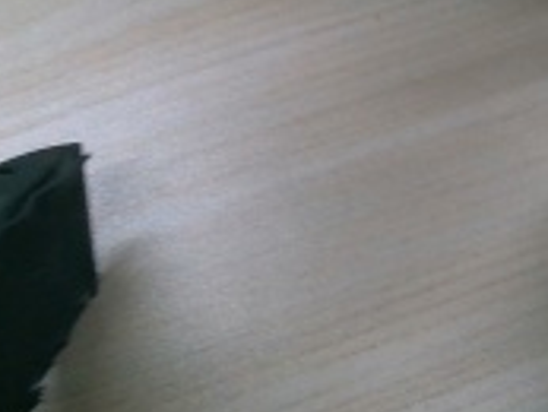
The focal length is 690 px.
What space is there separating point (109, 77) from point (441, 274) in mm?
64

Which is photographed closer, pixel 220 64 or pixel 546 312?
pixel 546 312

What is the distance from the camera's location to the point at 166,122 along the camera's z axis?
114 mm

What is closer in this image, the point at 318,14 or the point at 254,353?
the point at 254,353

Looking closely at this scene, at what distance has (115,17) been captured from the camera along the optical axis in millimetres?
123

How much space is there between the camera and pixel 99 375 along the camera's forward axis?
0.322 ft

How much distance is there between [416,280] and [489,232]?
0.01m

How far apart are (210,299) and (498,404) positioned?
4.3 centimetres

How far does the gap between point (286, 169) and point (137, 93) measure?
0.095ft

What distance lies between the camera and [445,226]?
0.343 ft

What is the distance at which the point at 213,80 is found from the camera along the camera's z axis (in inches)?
4.60

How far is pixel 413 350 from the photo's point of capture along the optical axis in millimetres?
97

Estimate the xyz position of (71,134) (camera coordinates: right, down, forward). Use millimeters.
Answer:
(-33, -12, 114)

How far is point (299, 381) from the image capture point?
3.80 inches

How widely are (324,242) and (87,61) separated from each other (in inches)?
2.06

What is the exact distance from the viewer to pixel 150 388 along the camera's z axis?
0.10 m

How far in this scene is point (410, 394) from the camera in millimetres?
95

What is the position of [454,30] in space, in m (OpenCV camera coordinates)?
(0.032, -0.031, 0.119)

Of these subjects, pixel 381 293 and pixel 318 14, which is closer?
pixel 381 293

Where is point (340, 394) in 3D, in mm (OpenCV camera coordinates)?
(9, 26, 95)
